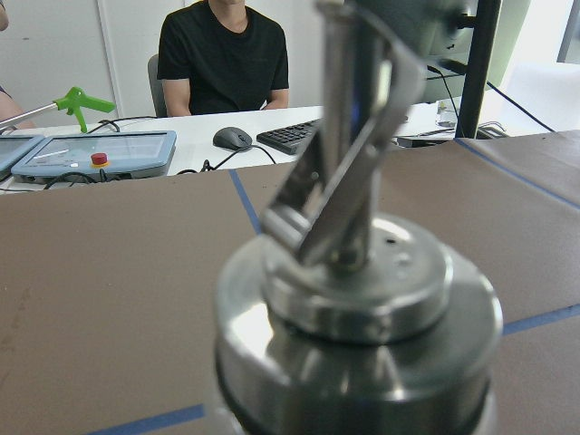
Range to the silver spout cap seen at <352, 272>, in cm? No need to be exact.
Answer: 17 centimetres
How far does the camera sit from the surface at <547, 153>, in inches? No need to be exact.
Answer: 28 inches
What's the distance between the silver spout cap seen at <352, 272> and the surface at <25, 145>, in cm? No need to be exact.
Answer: 100 centimetres
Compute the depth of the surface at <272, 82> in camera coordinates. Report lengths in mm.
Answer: 1574 millimetres
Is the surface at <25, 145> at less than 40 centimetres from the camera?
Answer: no
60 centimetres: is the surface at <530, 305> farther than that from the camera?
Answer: no
